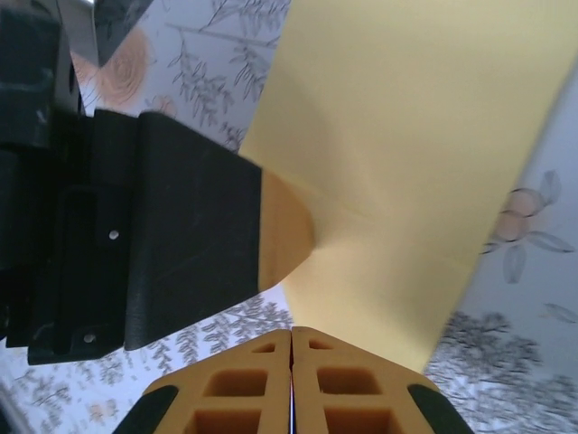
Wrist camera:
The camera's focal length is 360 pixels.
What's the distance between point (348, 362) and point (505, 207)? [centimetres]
It comes to 6.9 centimetres.
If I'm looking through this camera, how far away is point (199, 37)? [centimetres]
Roughly 16.3 centimetres.
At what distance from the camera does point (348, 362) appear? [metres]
Point (348, 362) sits about 0.073 metres away.
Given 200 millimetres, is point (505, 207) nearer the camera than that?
yep
